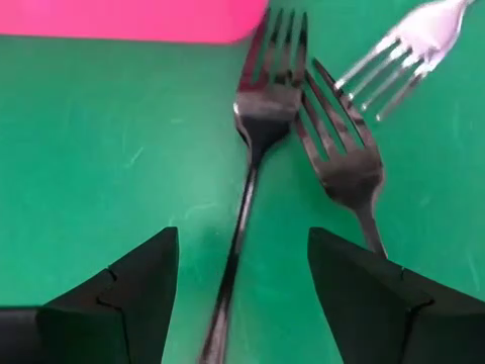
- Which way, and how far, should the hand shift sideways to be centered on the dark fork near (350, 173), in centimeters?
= right: 4
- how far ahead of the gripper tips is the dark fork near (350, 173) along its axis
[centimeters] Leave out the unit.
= 3
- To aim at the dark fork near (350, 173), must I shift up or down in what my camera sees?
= up
